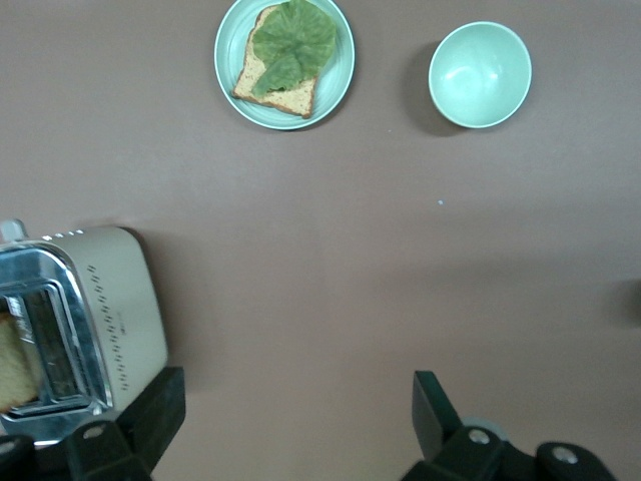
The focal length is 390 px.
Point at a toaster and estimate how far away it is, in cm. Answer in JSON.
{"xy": [78, 296], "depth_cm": 45.0}
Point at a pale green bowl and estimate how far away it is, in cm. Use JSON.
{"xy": [479, 77], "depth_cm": 54.9}
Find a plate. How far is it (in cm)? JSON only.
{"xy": [238, 20], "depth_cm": 55.0}
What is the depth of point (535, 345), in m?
0.624
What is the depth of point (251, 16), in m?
0.549
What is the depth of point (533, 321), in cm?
61.8
